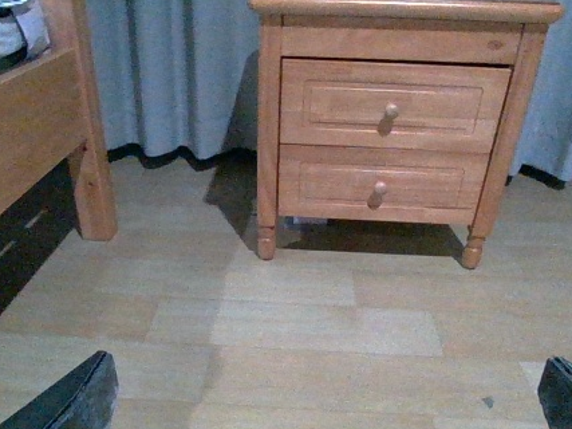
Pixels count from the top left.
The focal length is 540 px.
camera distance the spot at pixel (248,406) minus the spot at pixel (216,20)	-0.494 m.
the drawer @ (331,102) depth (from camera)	0.914 m.
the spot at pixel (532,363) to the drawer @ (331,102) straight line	0.530 m.
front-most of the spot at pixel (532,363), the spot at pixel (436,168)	The spot at pixel (532,363).
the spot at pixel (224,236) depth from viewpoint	1.163 m.
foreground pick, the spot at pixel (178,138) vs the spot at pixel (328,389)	The spot at pixel (328,389).
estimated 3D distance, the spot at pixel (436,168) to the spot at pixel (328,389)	0.436 m.
